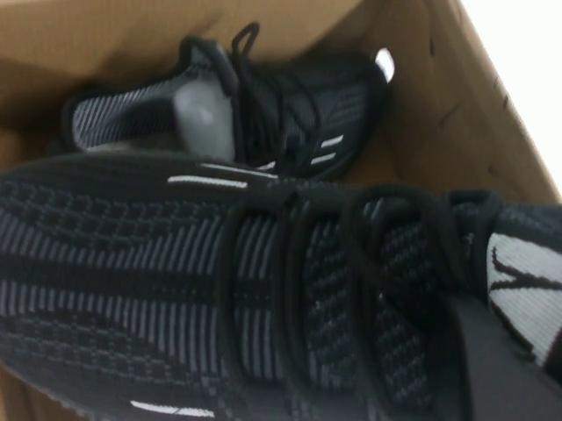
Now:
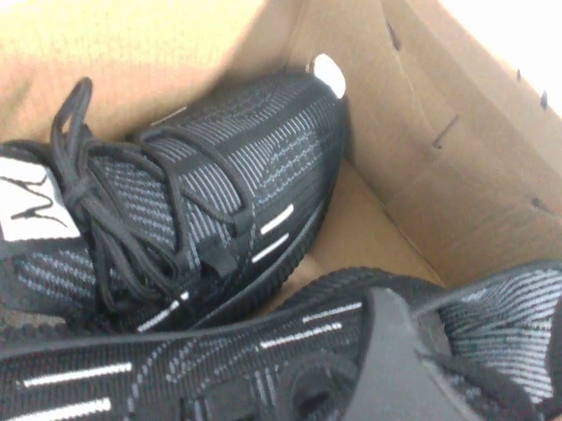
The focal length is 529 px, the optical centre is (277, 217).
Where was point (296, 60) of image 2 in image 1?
[367, 48]
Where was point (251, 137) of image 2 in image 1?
[329, 88]
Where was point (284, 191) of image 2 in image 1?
[339, 126]
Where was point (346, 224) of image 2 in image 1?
[370, 165]
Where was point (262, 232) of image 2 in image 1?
[322, 145]
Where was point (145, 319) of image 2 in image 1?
[253, 167]
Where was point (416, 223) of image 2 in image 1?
[416, 175]
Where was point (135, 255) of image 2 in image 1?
[263, 126]
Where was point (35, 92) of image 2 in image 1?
[218, 27]
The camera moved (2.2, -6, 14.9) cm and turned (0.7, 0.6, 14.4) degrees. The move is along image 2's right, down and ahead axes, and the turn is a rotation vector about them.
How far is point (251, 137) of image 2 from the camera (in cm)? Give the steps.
Same point in image 1: (329, 88)
Lens distortion: small
Without the rotation = (329, 88) rotated by (-0.7, -0.6, -14.4) degrees = (291, 87)
Disparity in y = 87 - 137 = -50 px
Pixels from centre = 87 - 217 = -130 px
Depth = (focal length × move down - pixels from centre × move ahead) / disparity = (529 × (-6) - (-130) × 14.9) / (-50) = (-3174 - (-1937)) / (-50) = -1237 / (-50) = 24.7 cm
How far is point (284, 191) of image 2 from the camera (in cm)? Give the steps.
Same point in image 1: (339, 126)
Lens distortion: small
Without the rotation = (339, 126) rotated by (-0.7, -0.6, -14.4) degrees = (310, 121)
Disparity in y = 121 - 191 = -70 px
Pixels from centre = 121 - 217 = -96 px
Depth = (focal length × move down - pixels from centre × move ahead) / disparity = (529 × (-6) - (-96) × 14.9) / (-70) = (-3174 - (-1430.4)) / (-70) = -1743.6 / (-70) = 24.9 cm
